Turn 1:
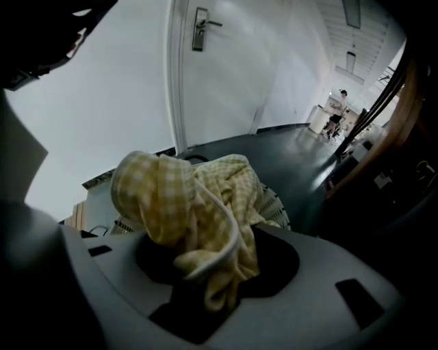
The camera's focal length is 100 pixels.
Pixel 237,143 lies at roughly 114.4 cm from the camera.
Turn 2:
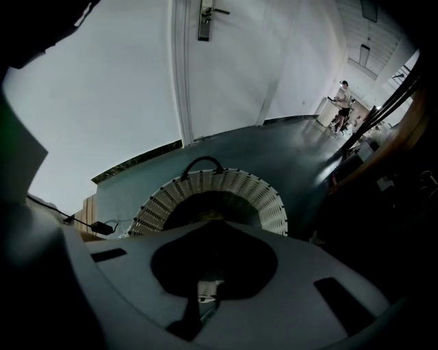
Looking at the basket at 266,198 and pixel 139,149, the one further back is pixel 139,149.
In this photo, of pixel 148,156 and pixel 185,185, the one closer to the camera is pixel 185,185.
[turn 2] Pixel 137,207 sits 59.6 cm from the camera.
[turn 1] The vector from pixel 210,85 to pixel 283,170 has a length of 103.9 cm.
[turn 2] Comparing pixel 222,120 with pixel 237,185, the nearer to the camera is pixel 237,185.
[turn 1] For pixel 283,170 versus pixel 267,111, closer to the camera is pixel 283,170.
